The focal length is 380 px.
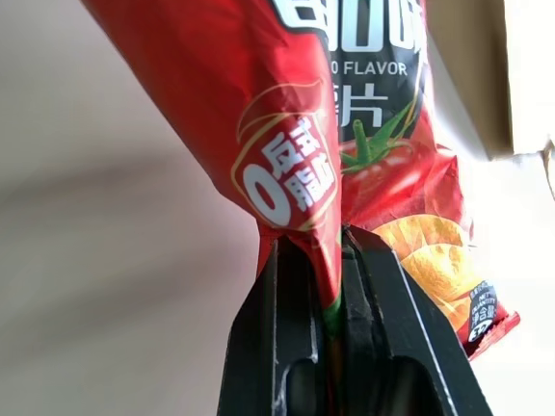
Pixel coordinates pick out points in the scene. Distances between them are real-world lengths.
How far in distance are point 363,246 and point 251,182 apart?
1.01 inches

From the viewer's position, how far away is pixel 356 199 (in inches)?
4.12

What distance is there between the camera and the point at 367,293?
64 millimetres

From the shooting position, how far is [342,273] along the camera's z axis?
0.221 feet

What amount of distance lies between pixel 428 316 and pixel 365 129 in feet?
0.179

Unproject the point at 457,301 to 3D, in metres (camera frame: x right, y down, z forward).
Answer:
(0.055, 0.029, 0.114)

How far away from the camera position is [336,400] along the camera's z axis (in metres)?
0.063

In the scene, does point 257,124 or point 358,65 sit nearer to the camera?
point 257,124

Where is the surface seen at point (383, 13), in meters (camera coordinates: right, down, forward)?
(0.025, -0.046, 0.089)

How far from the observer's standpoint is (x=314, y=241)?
2.40 inches

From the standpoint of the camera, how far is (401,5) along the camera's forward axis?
90 mm

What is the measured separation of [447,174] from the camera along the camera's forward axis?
0.362ft

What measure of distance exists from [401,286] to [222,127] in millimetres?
39

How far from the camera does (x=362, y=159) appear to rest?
0.102 m

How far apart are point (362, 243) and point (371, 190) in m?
0.034

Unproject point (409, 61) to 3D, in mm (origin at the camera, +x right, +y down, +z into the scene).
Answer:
(33, -37, 94)

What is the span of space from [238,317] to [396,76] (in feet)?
0.231

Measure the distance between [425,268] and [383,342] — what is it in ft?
0.205

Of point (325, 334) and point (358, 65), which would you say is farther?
point (358, 65)

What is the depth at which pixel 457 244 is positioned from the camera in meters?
0.114

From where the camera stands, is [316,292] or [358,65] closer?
[316,292]
